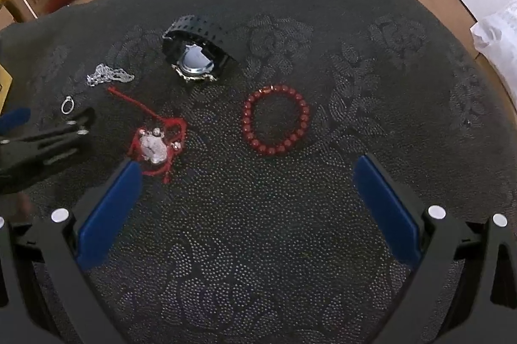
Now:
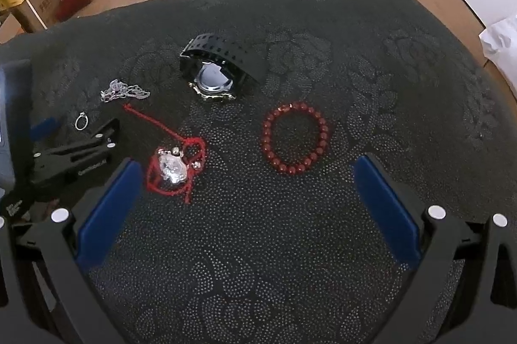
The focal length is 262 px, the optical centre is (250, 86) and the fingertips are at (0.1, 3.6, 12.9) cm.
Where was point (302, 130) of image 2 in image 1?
[283, 112]
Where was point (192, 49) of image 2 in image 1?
[174, 30]
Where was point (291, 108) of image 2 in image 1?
[272, 90]
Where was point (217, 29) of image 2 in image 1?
[200, 12]
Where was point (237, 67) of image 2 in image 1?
[217, 48]
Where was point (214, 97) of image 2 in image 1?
[196, 79]
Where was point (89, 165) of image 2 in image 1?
[56, 154]
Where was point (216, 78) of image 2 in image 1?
[198, 60]
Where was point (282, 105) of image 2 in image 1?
[263, 87]
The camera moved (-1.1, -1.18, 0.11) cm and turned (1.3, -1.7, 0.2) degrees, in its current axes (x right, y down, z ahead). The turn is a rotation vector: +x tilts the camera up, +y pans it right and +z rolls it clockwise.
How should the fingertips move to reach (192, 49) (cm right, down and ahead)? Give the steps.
Match in image 1: (174, 30)
Lens distortion: too large to triangulate
Estimated depth ~ 22.3 cm
Right of the camera = (x - centre x) * depth / focal length = (192 - 250) * 22.3 / 262 = -4.9 cm
Down from the camera = (y - centre y) * depth / focal length = (49 - 86) * 22.3 / 262 = -3.1 cm
Offset = (right, down, depth) - fingertips = (-4.9, -3.1, 22.3) - (0.1, 3.6, 12.9) = (-5.0, -6.7, 9.4) cm
Would closing now pinch that exact spot? no
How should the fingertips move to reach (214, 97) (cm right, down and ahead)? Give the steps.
Match in image 1: (196, 79)
Lens distortion: small
Without the rotation = (196, 79) rotated by (-1.3, 1.7, -0.2) degrees = (204, 85)
Parallax in y = 85 - 97 = -12 px
Pixels from centre = 85 - 86 = -1 px
Depth = (focal length * move down - pixels from centre * move ahead) / parallax = (262 * (-1.18) - (-1) * 0.11) / (-12) = (-309.16 - (-0.11)) / (-12) = -309.05 / (-12) = 25.8 cm
Right of the camera = (x - centre x) * depth / focal length = (214 - 250) * 25.8 / 262 = -3.5 cm
Down from the camera = (y - centre y) * depth / focal length = (97 - 86) * 25.8 / 262 = 1.1 cm
Offset = (right, down, depth) - fingertips = (-3.5, 1.1, 25.8) - (0.1, 3.6, 12.9) = (-3.6, -2.5, 12.9) cm
Would closing now pinch that exact spot? no
